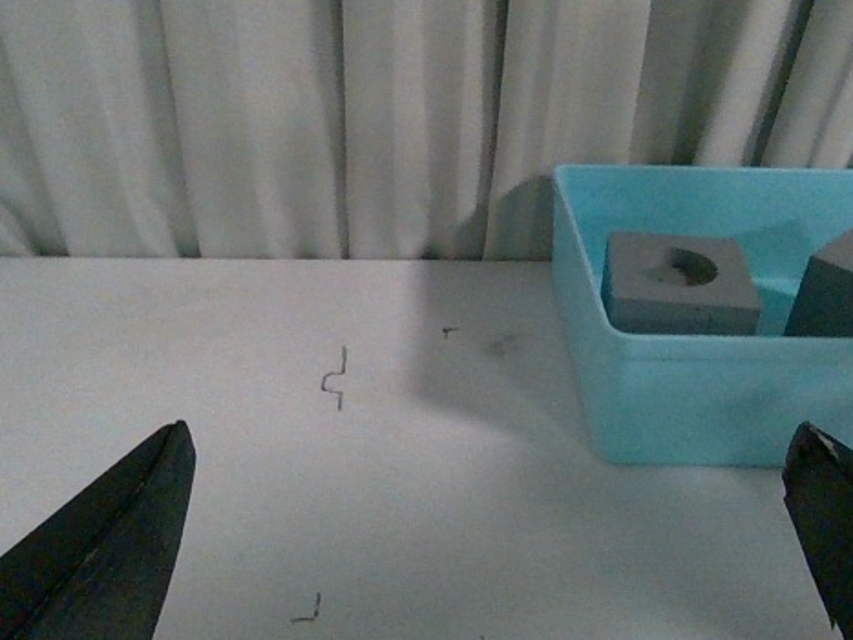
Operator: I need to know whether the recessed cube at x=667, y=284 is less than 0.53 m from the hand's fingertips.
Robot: Yes
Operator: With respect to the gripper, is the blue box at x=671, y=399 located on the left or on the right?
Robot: right
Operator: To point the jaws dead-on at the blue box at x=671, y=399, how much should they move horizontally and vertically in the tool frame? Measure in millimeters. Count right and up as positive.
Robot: 140, -196
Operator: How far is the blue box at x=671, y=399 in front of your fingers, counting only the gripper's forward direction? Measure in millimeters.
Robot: 244
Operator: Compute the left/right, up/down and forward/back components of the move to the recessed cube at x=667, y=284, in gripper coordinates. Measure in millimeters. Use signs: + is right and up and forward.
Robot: 158, -169, 326
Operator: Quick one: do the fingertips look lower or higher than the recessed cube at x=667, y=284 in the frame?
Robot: Lower
